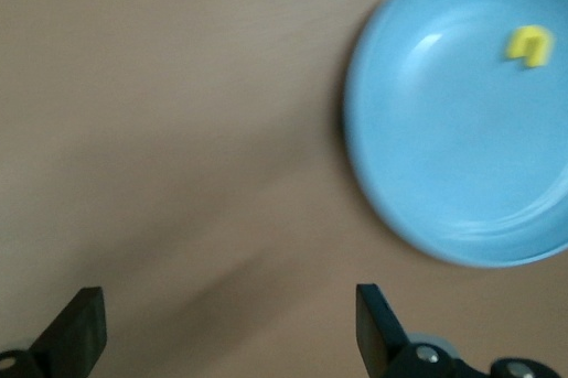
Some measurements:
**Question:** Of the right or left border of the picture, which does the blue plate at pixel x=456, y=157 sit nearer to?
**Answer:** Right.

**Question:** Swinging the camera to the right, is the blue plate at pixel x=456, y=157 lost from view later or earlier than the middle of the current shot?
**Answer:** Later.

